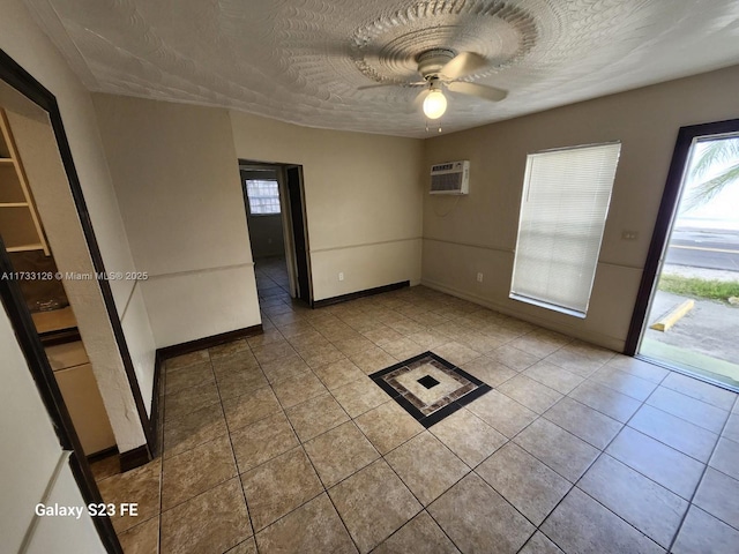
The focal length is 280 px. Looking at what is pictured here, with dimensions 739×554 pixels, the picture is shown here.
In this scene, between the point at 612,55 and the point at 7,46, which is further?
the point at 612,55

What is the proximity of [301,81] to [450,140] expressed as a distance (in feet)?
8.41

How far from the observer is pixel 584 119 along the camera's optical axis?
8.84 feet

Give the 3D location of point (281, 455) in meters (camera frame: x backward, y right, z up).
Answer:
(-1.79, -0.56, -1.13)

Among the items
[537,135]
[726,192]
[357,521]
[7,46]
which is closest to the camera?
[7,46]

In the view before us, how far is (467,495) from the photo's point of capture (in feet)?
5.01

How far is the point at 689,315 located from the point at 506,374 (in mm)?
2824

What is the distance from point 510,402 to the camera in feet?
7.20

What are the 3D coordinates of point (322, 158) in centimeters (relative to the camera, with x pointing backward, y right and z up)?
(-362, -60, 151)

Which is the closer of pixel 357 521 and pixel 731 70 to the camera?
pixel 357 521

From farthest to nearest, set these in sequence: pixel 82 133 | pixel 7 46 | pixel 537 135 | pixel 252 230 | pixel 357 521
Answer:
pixel 252 230 → pixel 537 135 → pixel 82 133 → pixel 357 521 → pixel 7 46

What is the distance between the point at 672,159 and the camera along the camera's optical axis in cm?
227

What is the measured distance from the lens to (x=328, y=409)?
2.16 meters

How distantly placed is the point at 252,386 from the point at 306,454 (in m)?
0.91

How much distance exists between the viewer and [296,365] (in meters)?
2.73

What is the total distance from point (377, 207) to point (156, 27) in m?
3.09

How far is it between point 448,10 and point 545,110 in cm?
224

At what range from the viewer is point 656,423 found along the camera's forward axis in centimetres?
197

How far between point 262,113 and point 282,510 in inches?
129

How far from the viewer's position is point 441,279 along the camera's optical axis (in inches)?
182

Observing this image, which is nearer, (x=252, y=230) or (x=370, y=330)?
(x=370, y=330)

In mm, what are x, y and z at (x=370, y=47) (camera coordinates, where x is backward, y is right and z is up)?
(-1627, 3, 1318)

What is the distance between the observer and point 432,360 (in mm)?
2750
